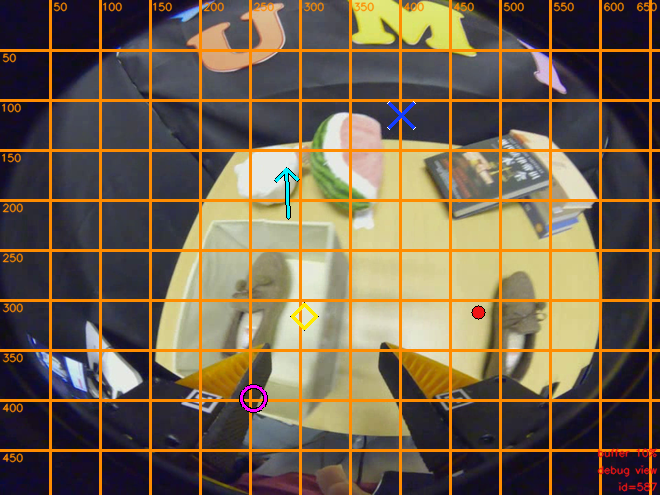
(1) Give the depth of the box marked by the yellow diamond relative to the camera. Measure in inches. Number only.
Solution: 14.5
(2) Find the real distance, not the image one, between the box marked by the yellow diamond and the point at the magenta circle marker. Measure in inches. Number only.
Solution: 11.1
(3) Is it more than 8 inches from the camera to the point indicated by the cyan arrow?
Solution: Yep.
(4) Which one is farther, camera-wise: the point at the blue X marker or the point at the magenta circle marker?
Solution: point at the blue X marker
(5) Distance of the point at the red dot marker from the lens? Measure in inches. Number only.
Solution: 12.1
